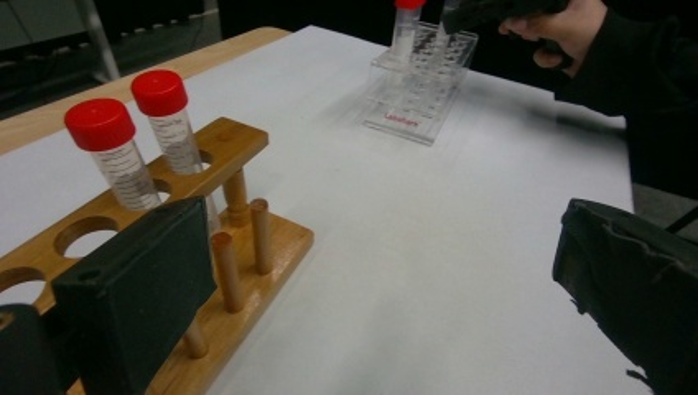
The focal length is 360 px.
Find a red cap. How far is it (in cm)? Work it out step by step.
Pixel: (158, 91)
Edges: (136, 99), (183, 85)
Size in pixels = √((183 - 136)² + (99 - 85)²) = 49 px
True size ≈ 2.0 cm
Depth = focal length · true size / size in pixels = 360 · 2.0 / 49 = 14.7 cm
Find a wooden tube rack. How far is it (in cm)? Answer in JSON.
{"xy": [231, 142], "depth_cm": 20.3}
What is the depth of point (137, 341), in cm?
6.2
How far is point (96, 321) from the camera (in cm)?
5.6
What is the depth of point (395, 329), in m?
0.219
